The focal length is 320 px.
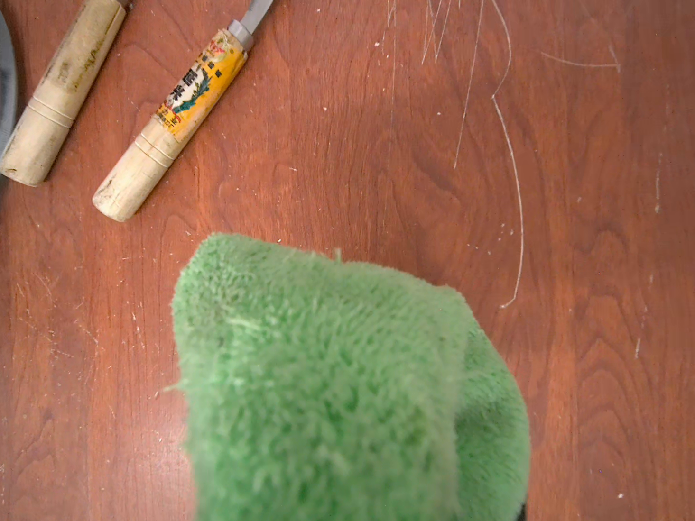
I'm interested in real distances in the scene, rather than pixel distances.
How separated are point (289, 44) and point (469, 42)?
110 mm

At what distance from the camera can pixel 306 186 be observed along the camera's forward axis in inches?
7.85

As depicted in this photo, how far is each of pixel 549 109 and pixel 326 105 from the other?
0.427ft

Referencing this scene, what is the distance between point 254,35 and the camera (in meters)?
0.20

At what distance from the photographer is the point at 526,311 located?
19.5cm

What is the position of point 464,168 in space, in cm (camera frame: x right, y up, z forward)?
(6.8, 5.1, 19.7)

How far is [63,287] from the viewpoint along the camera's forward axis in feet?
0.67

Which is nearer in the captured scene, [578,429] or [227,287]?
[227,287]

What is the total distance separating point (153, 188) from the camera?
20.2cm

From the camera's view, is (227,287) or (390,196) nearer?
(227,287)

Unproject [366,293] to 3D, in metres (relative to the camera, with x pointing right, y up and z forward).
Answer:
(0.003, -0.006, 0.064)

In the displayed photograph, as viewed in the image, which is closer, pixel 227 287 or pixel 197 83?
pixel 227 287

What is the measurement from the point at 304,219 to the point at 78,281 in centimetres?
16.1

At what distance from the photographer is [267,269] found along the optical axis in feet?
0.20

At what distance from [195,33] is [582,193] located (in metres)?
0.26

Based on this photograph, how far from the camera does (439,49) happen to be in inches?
7.82

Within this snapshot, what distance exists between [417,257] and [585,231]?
9.5 centimetres

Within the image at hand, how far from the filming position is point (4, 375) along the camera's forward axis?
0.668 ft

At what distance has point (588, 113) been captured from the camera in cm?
19.7

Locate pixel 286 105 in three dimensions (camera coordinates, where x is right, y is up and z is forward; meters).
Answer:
(-0.040, 0.091, 0.200)

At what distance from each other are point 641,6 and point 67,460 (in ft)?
1.46
